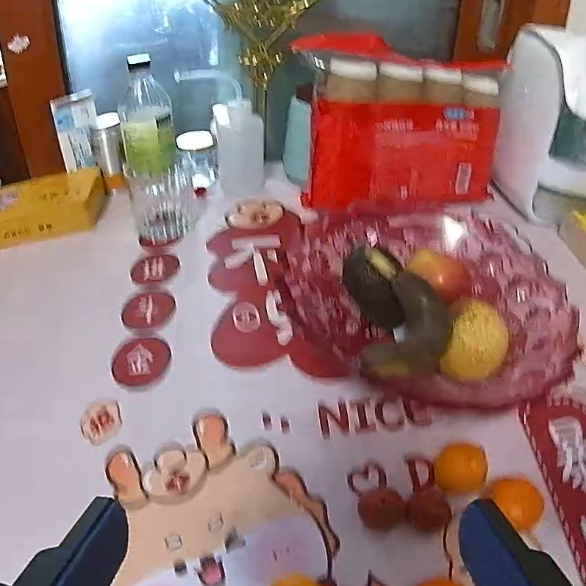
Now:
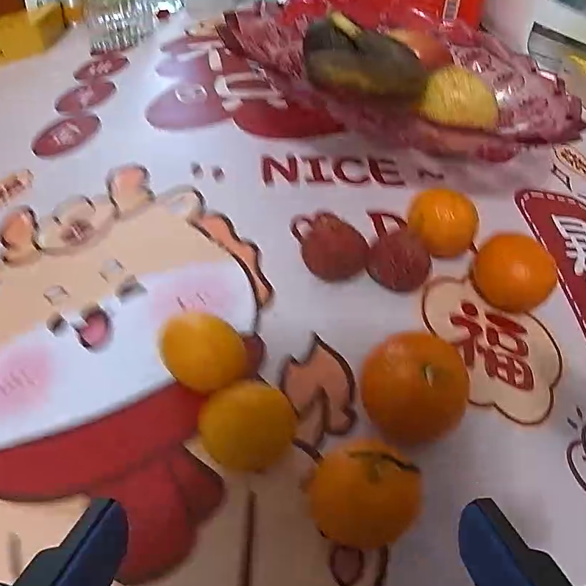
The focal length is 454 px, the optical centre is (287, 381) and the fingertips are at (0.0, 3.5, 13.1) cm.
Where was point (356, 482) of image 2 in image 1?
out of view
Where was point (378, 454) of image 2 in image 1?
out of view
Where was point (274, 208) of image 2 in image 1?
[332, 460]
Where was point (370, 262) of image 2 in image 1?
[407, 515]
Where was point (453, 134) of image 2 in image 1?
[472, 388]
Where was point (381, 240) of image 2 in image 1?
[415, 495]
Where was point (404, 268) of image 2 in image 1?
[432, 522]
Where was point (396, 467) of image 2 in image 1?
out of view
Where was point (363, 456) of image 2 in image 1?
out of view
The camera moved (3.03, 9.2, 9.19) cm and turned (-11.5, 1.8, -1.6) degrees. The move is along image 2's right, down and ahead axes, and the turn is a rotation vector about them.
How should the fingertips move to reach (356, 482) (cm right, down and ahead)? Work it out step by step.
Match in image 1: out of view, so can't triangulate
Depth by eye ~ 14.3 cm
Right of the camera = (x - centre x) * depth / focal length = (356 - 287) * 14.3 / 454 = 2.2 cm
Down from the camera = (y - centre y) * depth / focal length = (482 - 381) * 14.3 / 454 = 3.2 cm
From the fingertips = (right, down, depth) - fingertips = (2.2, 3.2, 14.3) - (0.0, 3.5, 13.1) = (2.2, -0.3, 1.2) cm
Would the fingertips close on that exact spot? maybe
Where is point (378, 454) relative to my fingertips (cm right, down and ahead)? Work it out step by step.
Match in image 1: out of view, so can't triangulate
Depth by eye ~ 14.6 cm
Right of the camera = (x - centre x) * depth / focal length = (378 - 287) * 14.6 / 454 = 2.9 cm
Down from the camera = (y - centre y) * depth / focal length = (454 - 381) * 14.6 / 454 = 2.3 cm
From the fingertips = (right, down, depth) - fingertips = (2.9, 2.3, 14.6) - (0.0, 3.5, 13.1) = (2.9, -1.2, 1.5) cm
Would the fingertips close on that exact spot? no
